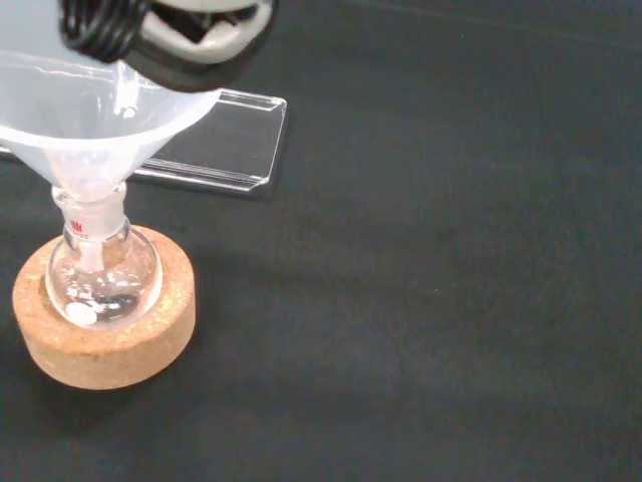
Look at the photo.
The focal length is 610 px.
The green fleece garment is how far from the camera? no green fleece garment visible
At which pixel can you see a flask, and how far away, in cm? 104,281, 26.2 centimetres
